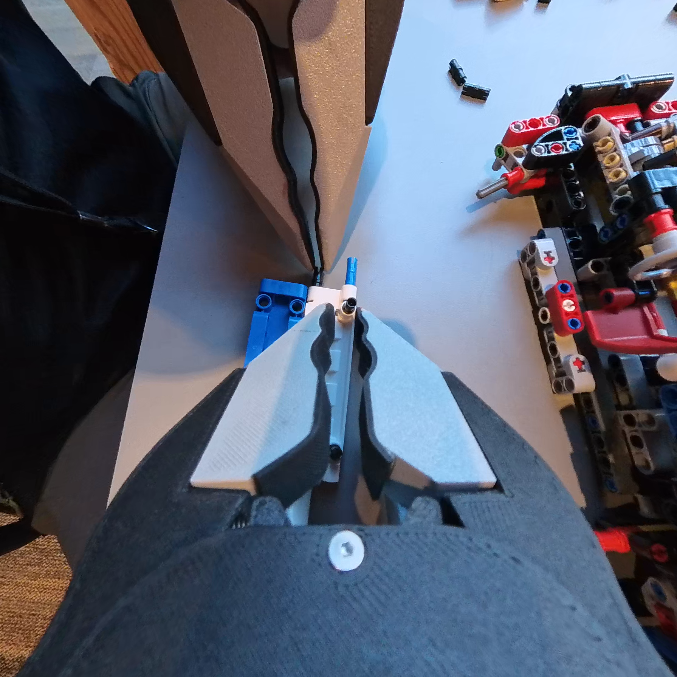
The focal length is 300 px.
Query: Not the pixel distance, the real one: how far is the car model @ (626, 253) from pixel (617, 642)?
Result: ~13.4cm.
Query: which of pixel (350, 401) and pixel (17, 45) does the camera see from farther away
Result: Pixel (17, 45).
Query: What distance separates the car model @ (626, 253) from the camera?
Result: ~12.1cm.
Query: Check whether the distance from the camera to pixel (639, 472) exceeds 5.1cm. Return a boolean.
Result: True
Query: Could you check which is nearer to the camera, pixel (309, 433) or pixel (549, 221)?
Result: Pixel (309, 433).
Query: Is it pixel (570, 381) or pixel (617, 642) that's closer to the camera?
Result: Pixel (617, 642).
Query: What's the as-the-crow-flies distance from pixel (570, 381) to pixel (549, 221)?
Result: ~8.2cm.
